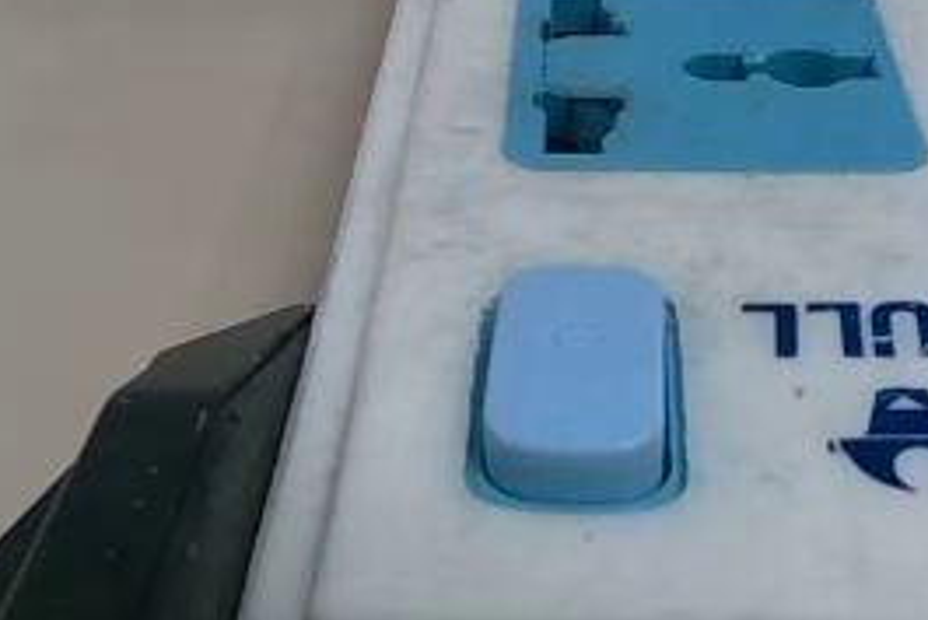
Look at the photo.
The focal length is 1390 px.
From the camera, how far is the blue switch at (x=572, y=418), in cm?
7.9 cm.
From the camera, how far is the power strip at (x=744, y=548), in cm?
7.6 cm.
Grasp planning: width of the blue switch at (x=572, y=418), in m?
Looks like 0.011 m.
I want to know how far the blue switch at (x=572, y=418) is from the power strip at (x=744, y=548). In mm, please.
roughly 12 mm
